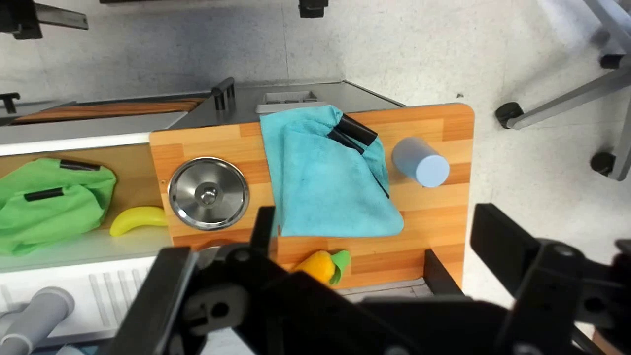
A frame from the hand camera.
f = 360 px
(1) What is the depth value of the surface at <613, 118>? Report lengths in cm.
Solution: 108.8
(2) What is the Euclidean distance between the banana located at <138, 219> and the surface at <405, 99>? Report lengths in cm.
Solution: 74.6
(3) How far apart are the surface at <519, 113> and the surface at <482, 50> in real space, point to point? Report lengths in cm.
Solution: 20.6
